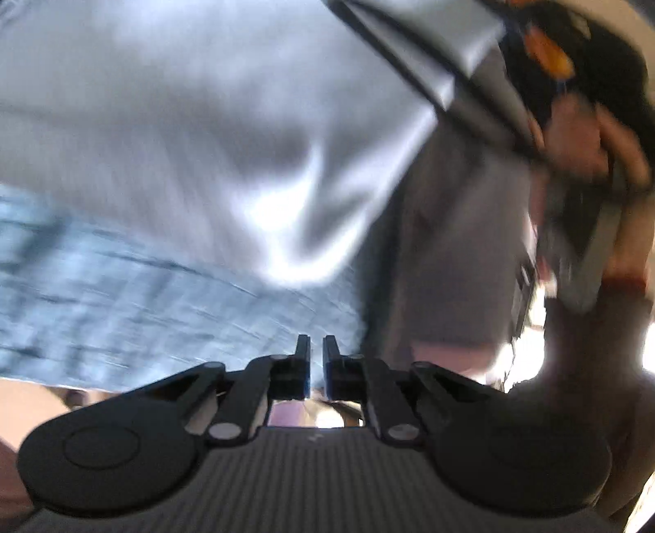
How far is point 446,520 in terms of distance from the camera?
0.035m

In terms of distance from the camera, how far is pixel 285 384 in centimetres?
9.5
